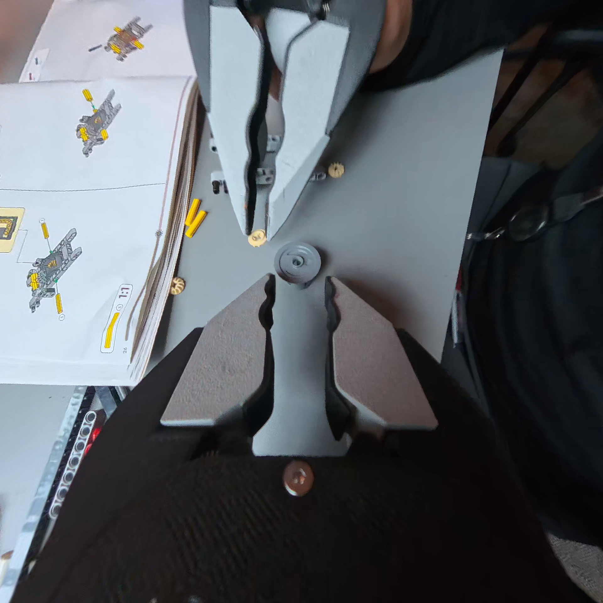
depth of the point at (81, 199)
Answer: 20.4 centimetres
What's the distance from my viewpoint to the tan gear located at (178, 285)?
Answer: 18.0 centimetres
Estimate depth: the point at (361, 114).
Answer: 21.5 centimetres
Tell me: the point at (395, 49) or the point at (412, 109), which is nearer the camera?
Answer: the point at (395, 49)
